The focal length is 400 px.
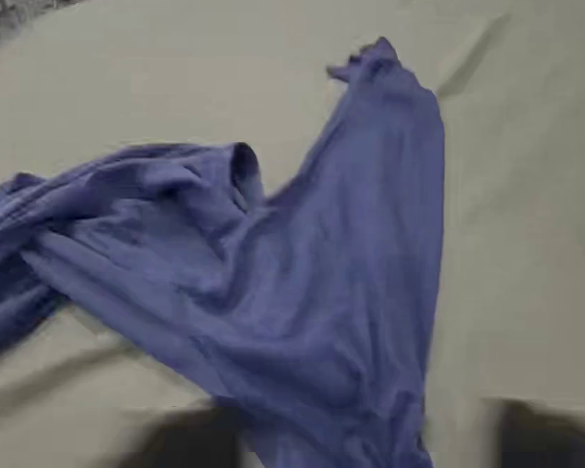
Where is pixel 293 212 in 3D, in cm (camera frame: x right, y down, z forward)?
(0.1, -1.5, 28.5)

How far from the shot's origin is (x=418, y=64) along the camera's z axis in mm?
433

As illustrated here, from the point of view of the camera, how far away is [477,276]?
238 mm

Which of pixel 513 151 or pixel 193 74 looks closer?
pixel 513 151

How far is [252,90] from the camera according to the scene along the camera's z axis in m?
0.445

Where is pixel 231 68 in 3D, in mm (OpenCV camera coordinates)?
(-86, -215, 497)

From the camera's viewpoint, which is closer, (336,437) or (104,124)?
(336,437)

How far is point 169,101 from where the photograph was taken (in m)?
0.466

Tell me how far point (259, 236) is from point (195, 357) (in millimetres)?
92

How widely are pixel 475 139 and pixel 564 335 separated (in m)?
0.198

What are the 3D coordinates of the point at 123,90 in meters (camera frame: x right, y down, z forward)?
(-0.248, -0.201, 0.523)

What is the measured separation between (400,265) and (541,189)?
0.477 feet

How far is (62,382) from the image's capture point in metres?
0.240

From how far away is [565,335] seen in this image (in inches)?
7.76

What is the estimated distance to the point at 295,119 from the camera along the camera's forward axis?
0.387 meters

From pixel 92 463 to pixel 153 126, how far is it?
346mm

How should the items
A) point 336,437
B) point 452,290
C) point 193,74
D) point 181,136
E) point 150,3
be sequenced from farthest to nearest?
1. point 150,3
2. point 193,74
3. point 181,136
4. point 452,290
5. point 336,437

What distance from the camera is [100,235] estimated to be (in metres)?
0.299

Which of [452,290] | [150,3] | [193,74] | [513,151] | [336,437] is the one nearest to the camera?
[336,437]

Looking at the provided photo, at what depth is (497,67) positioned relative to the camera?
40.8cm

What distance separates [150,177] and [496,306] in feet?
0.883

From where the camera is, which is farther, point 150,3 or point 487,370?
point 150,3

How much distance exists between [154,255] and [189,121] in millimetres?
198
